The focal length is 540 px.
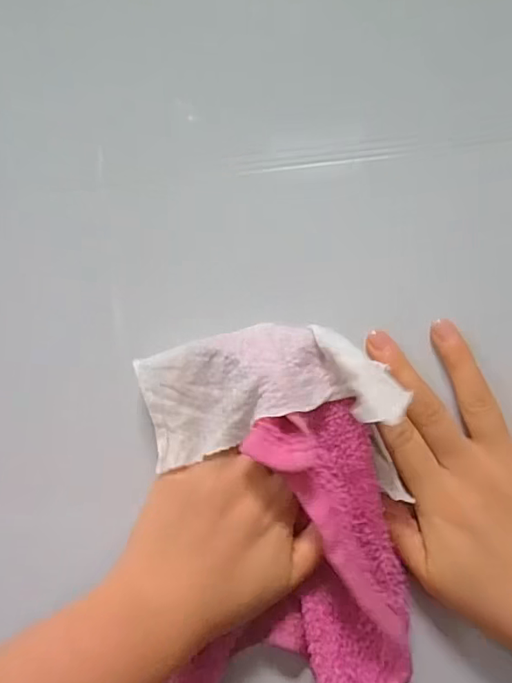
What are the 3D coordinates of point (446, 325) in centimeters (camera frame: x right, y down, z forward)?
(10.3, -0.9, 29.1)

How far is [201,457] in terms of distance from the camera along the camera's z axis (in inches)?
11.31

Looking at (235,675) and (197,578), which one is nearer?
(197,578)

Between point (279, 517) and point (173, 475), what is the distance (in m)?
0.060

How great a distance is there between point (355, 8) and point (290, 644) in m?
1.753

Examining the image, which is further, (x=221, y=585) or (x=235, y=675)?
(x=235, y=675)

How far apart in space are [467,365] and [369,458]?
0.072 metres

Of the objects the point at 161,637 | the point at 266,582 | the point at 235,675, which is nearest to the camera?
the point at 161,637

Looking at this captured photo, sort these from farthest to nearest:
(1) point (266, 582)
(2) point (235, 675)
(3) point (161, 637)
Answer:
1. (2) point (235, 675)
2. (1) point (266, 582)
3. (3) point (161, 637)

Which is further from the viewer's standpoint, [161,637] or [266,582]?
[266,582]

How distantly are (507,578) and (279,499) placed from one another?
0.114 m

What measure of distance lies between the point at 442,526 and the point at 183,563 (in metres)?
0.130

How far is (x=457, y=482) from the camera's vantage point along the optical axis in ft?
0.892

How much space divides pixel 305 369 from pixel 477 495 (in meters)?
0.106

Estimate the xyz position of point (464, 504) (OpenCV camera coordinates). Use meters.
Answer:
(0.104, 0.081, 0.268)

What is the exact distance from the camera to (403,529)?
0.912 feet

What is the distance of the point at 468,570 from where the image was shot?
25.9 cm

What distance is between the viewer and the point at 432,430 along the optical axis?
28.1 centimetres

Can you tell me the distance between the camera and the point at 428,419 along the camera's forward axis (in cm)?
28.2

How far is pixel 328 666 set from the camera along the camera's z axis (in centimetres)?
27.6

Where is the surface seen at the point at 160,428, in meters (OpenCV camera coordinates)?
(-0.052, 0.048, 0.294)

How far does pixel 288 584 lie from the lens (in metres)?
0.275

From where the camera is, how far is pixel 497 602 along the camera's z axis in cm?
25.2
